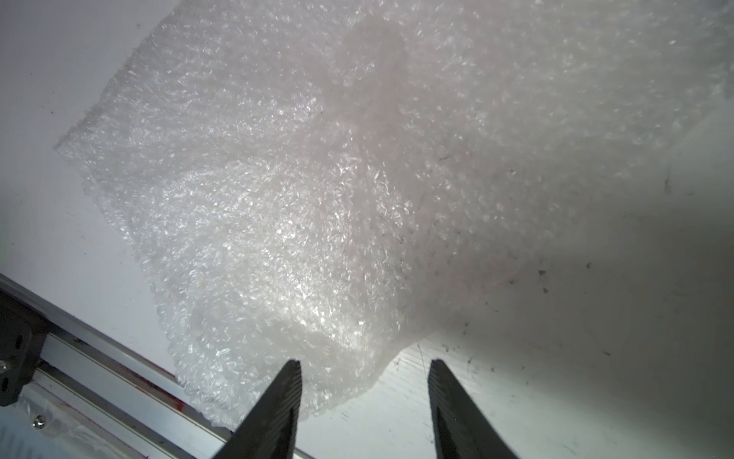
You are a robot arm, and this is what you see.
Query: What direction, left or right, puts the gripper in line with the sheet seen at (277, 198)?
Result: left
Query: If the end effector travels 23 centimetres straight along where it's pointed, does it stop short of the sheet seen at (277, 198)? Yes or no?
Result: no
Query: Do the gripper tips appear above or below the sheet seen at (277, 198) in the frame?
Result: below
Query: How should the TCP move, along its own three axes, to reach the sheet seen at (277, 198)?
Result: left 6.3 centimetres, then up 2.4 centimetres, then forward 10.9 centimetres
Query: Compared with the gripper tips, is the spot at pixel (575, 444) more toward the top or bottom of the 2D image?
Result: bottom
